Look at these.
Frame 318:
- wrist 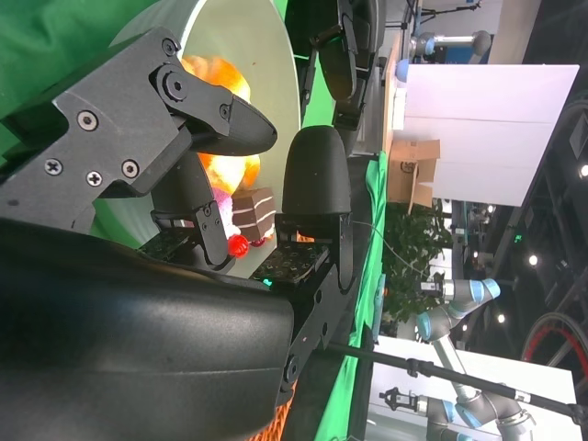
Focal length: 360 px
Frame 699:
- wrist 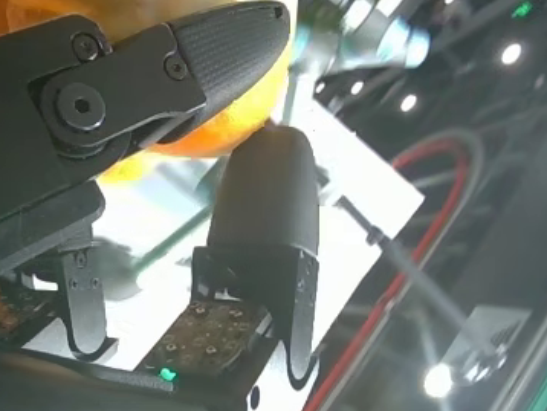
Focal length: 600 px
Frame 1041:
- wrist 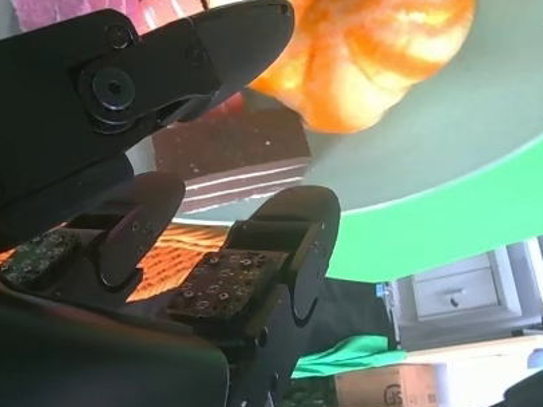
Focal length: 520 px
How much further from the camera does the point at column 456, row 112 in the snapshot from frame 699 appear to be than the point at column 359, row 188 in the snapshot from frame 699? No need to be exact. 4.1 metres
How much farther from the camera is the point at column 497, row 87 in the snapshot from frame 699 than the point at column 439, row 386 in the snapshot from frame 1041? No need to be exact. 3.6 metres
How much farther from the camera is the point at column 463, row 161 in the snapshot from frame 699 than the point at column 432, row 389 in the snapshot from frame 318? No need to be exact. 4.1 metres
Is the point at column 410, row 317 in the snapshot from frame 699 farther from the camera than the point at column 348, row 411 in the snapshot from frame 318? yes
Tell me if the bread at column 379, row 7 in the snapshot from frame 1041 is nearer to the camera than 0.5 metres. yes
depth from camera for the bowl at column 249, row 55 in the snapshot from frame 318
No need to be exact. 0.3 metres
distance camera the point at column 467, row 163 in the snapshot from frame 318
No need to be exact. 2.8 metres
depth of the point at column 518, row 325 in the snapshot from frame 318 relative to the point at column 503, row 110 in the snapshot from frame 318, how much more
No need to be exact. 3.3 metres
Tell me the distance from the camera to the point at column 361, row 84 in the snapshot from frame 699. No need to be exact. 6.7 metres
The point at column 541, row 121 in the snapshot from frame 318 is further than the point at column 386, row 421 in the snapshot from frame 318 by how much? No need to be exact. 0.8 metres
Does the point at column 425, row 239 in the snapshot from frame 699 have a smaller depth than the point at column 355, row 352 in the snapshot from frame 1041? no
